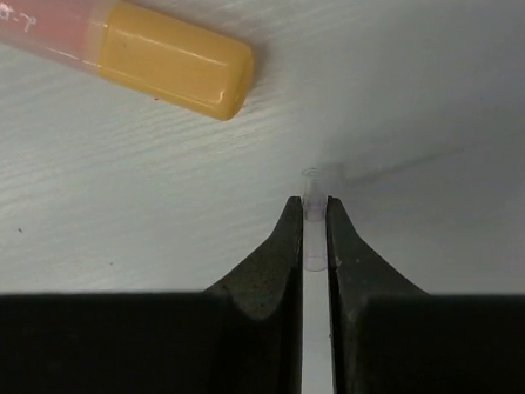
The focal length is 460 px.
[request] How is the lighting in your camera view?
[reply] The lighting is rather dim and uneven, with the right side darker than the left.
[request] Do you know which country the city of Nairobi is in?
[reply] Nairobi is in Kenya.
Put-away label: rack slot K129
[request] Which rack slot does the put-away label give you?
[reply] The label gives rack slot K129.
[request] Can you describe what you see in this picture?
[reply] My two dark gripper fingers are around a small, clear, tube-like object above a pale surface, with part of a pinkish cylindrical item with an orange end at the upper left.
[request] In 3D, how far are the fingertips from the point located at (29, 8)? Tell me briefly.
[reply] roughly 3.9 inches
